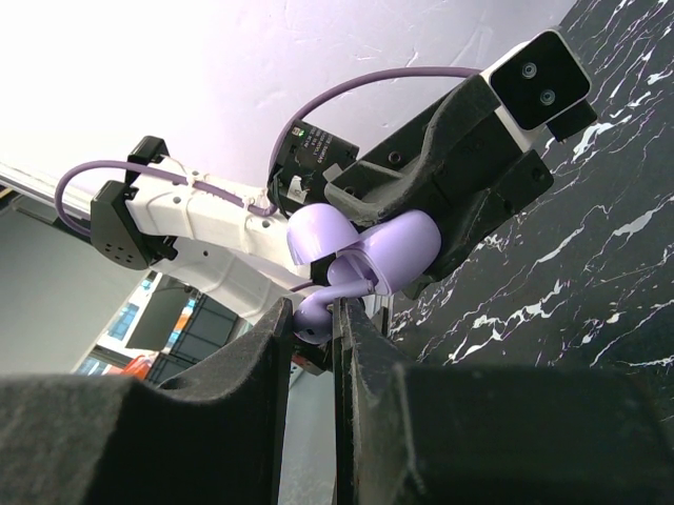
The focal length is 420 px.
Let me know the depth of the spot at (x=309, y=436). Tell me briefly. Answer: Estimated at 74.7 cm.
Depth reading at the spot at (x=492, y=243)? Tell me briefly. Answer: Somewhere near 44.8 cm.
How far from the camera would you say the spot at (x=123, y=119) is? Tell me briefly. Answer: Somewhere near 77.3 cm.
Next, the distance between the spot at (x=123, y=119) and the spot at (x=309, y=436). Tell me briefly. Answer: It comes to 68.1 cm.
If you measured straight from the spot at (x=492, y=243) to the spot at (x=309, y=168) with a ruler, what would you get? Tell me briefly. Answer: It's about 25.0 cm.
Which is closer to where the photo was taken from, the spot at (x=50, y=361) or the spot at (x=134, y=46)? Tell me briefly. Answer: the spot at (x=134, y=46)
